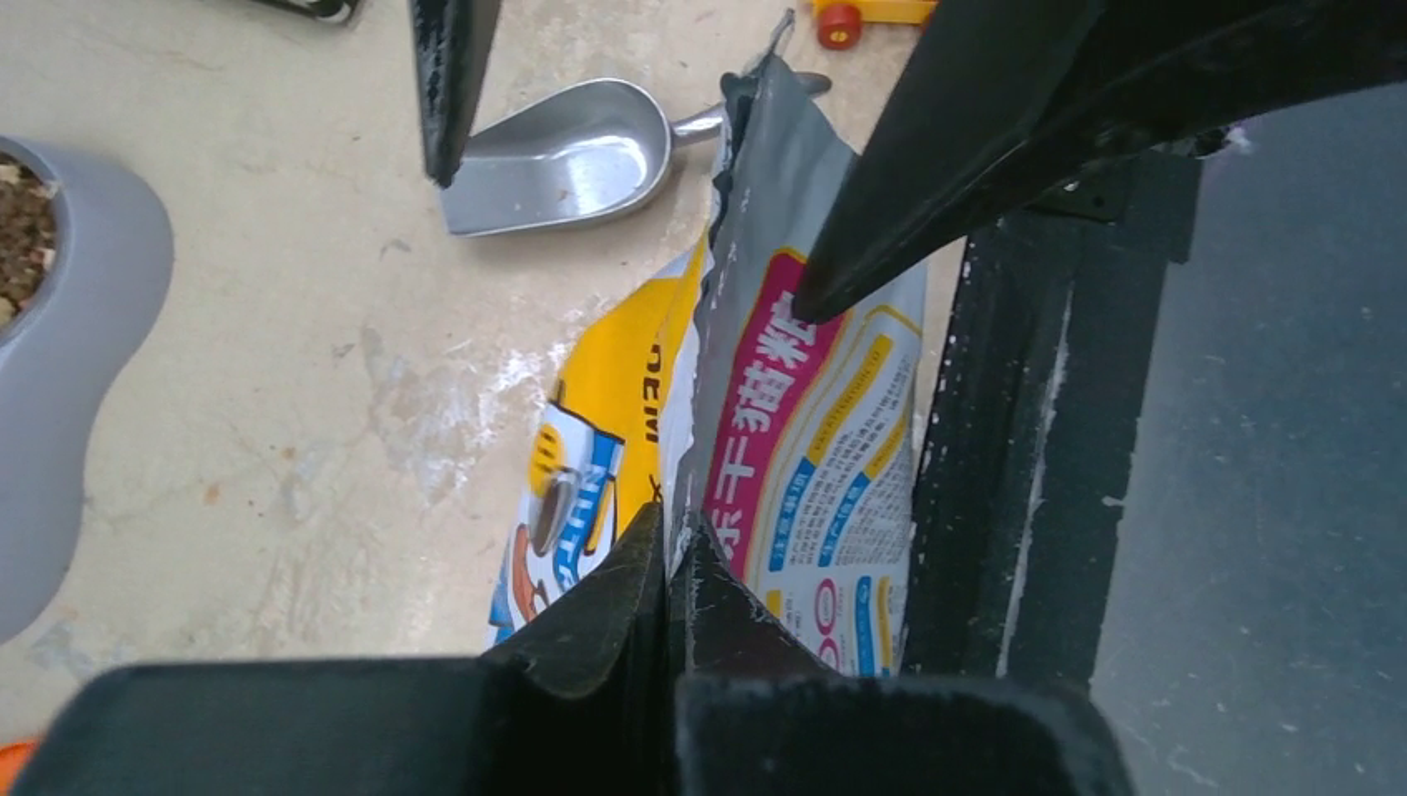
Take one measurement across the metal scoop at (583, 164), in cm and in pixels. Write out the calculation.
Actual span ≈ 7.4 cm
Edges: (565, 90), (597, 219)
Span in pixels = √((597 - 565)² + (219 - 90)²) = 133 px
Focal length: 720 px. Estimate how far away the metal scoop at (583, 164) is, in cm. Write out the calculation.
Distance = focal length · actual span / span in pixels = 720 · 7.4 / 133 = 40.1 cm
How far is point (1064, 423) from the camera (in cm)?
39.8
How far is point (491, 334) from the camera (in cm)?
42.4
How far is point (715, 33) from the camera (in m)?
0.45
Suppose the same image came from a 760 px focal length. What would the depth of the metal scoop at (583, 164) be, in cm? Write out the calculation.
Distance = focal length · actual span / span in pixels = 760 · 7.4 / 133 = 42.3 cm
